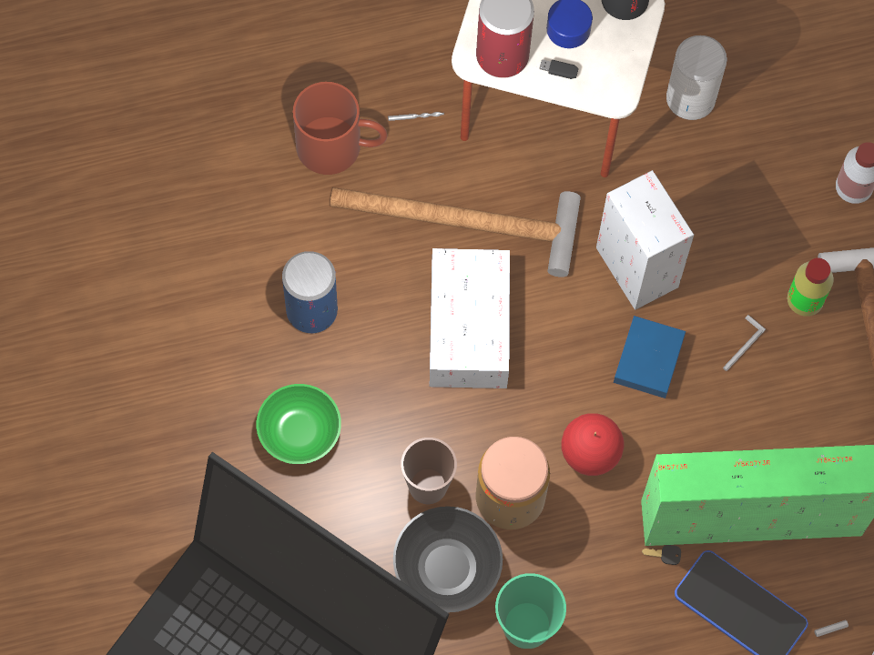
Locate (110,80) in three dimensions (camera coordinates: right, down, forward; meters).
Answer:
(-0.435, -0.329, 3.178)

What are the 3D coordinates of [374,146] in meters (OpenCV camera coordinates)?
(-0.081, -0.237, 3.117)

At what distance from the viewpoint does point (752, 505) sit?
9.238 feet

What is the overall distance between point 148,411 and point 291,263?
0.877 ft

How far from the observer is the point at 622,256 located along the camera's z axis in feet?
9.871

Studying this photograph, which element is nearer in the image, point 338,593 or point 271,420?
point 338,593

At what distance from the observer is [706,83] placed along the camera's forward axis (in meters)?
3.067

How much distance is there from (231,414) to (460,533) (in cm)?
32.8

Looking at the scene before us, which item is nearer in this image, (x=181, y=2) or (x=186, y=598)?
(x=186, y=598)

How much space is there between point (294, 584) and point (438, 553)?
19.4cm

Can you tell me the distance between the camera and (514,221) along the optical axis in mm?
3086

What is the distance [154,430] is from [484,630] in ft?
1.597

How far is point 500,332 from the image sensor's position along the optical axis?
2.987 m

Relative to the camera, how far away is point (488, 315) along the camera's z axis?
2995mm

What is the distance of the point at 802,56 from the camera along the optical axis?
320.7 cm

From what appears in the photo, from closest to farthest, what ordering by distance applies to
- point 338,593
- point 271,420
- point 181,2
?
point 338,593 < point 271,420 < point 181,2

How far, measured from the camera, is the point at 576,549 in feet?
9.703
